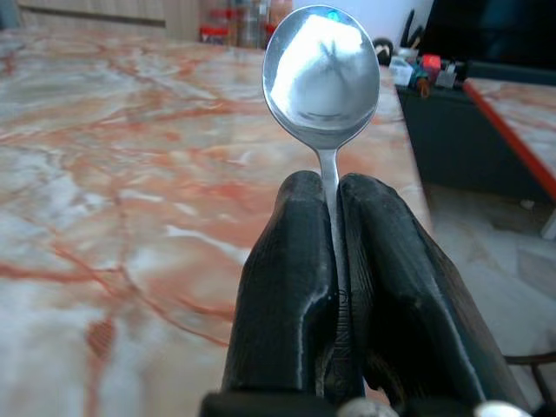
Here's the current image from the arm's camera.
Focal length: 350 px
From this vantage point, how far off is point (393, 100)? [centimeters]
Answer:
I'd estimate 52.6 cm.
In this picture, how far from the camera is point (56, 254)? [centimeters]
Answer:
The camera is 20.7 cm from point (56, 254).
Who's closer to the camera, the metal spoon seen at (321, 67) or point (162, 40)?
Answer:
The nearer one is the metal spoon seen at (321, 67).
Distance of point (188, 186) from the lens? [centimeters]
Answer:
Point (188, 186) sits about 28.0 cm away.
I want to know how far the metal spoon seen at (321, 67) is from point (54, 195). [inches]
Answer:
Approximately 9.0 in.
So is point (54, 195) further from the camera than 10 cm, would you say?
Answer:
yes
